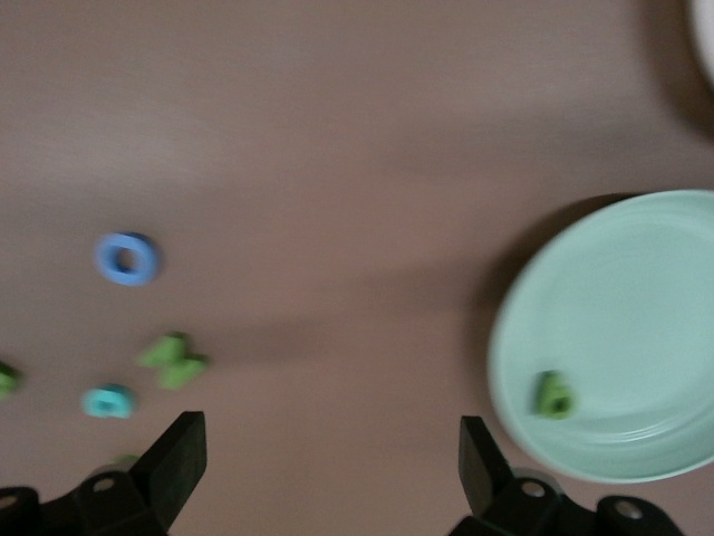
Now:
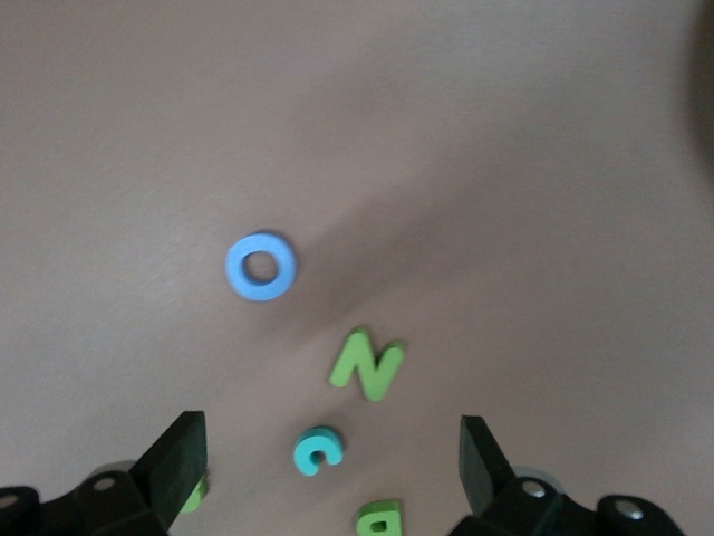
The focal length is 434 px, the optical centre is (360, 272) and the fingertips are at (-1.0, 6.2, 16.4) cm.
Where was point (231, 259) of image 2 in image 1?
[103, 244]
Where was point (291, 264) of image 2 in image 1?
[152, 269]
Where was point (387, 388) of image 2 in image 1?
[183, 385]
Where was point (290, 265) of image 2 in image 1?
[150, 269]
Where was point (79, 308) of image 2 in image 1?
out of view
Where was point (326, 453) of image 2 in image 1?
[113, 407]
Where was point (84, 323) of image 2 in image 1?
out of view
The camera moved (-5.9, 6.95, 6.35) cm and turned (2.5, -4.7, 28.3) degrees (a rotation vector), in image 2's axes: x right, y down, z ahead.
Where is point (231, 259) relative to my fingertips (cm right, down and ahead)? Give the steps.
Same point in image 1: (103, 244)
Lens distortion: small
With the camera's turn undone = (103, 244) rotated by (-2.5, 4.7, -28.3) degrees = (168, 375)
Parallax in y = 375 − 259 = 116 px
Pixels from centre = 375 − 272 = 103 px
Depth = (focal length × move down − pixels from centre × move ahead) / parallax = (434 × 6.95 − 103 × 6.35) / 116 = (3016.3 − 654.05) / 116 = 2362.25 / 116 = 20.4 cm
Right of the camera = (x − centre x) × depth / focal length = (231 − 360) × 20.4 / 434 = -6.1 cm
Down from the camera = (y − centre y) × depth / focal length = (259 − 272) × 20.4 / 434 = -0.6 cm
Offset = (right, down, depth) − fingertips = (-6.1, -0.6, 20.4) − (-1.0, 6.2, 16.4) = (-5.1, -6.8, 4.0) cm
If I closed now, would that point be between the fingertips? no
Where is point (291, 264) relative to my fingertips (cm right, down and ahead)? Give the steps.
Same point in image 1: (152, 269)
Lens distortion: small
With the camera's turn undone = (152, 269) rotated by (-2.5, 4.7, -28.3) degrees = (219, 375)
Parallax in y = 375 − 264 = 111 px
Pixels from centre = 375 − 272 = 103 px
Depth = (focal length × move down − pixels from centre × move ahead) / parallax = (434 × 6.95 − 103 × 6.35) / 111 = (3016.3 − 654.05) / 111 = 2362.25 / 111 = 21.3 cm
Right of the camera = (x − centre x) × depth / focal length = (291 − 360) × 21.3 / 434 = -3.4 cm
Down from the camera = (y − centre y) × depth / focal length = (264 − 272) × 21.3 / 434 = -0.4 cm
Offset = (right, down, depth) − fingertips = (-3.4, -0.4, 21.3) − (-1.0, 6.2, 16.4) = (-2.4, -6.6, 4.9) cm
If I closed now, would that point be between the fingertips? no
